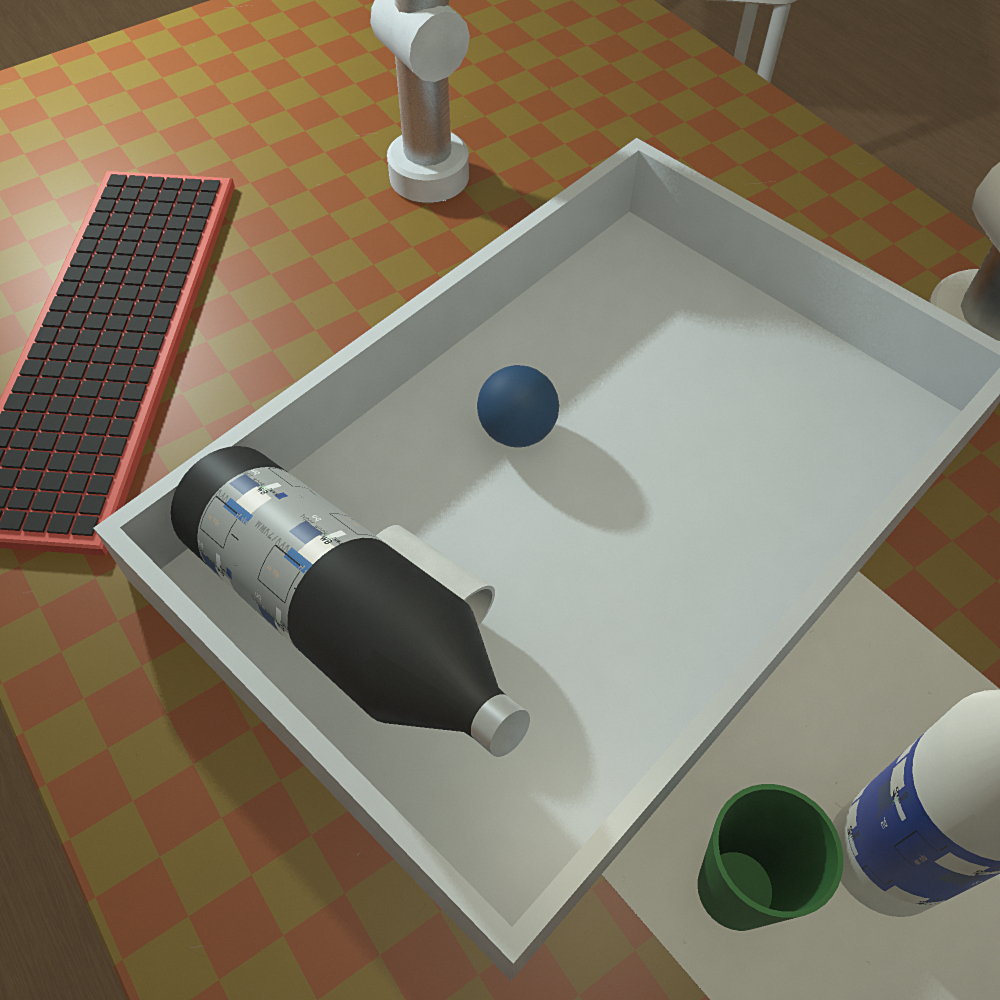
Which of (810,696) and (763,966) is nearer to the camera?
(763,966)

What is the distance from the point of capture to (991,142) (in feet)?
7.17

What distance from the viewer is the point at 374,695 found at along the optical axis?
0.55 metres

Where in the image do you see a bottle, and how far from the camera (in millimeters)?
[344, 598], 565 millimeters

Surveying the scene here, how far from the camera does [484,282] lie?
2.740 feet

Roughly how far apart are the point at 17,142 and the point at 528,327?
1.963 ft

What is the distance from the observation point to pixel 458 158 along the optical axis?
3.127 feet

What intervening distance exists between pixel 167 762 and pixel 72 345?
395 mm

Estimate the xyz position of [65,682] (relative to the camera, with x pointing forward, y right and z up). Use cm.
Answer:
(68.5, -31.0, -13.0)

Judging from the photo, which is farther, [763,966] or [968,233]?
[968,233]

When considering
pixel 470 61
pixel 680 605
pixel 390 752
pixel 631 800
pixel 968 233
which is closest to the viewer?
pixel 631 800

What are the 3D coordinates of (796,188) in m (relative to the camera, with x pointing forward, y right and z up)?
(0.986, 0.304, 0.320)

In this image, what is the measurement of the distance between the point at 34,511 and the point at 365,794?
1.224 ft

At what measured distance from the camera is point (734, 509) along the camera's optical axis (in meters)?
0.77

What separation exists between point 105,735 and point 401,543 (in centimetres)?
24.3

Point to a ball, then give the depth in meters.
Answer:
(518, 406), 0.747 meters

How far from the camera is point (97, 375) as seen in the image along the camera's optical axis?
0.82 metres

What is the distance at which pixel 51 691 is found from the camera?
681mm

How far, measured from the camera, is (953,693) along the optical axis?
685 mm
